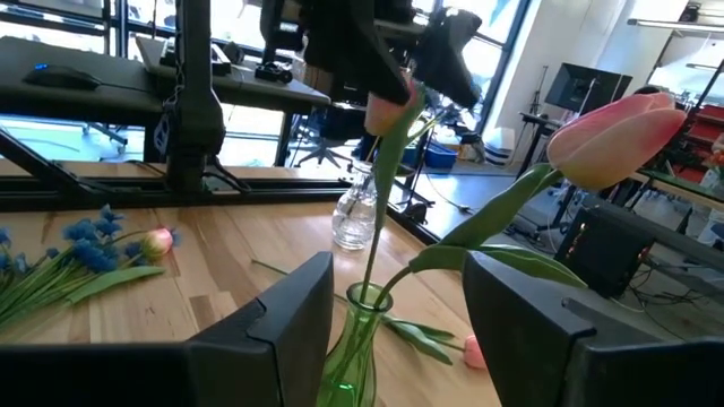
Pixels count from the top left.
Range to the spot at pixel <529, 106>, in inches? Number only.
201
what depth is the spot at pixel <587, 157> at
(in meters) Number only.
0.14
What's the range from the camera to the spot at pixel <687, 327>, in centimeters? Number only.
257
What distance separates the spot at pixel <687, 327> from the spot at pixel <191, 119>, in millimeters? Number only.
3366
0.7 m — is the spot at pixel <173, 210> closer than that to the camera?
Yes
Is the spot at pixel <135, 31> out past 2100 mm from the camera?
Yes
